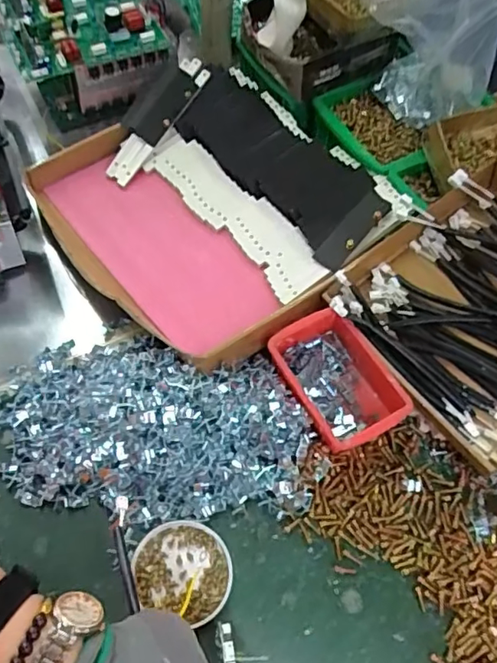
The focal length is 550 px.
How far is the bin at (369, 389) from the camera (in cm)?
62.9
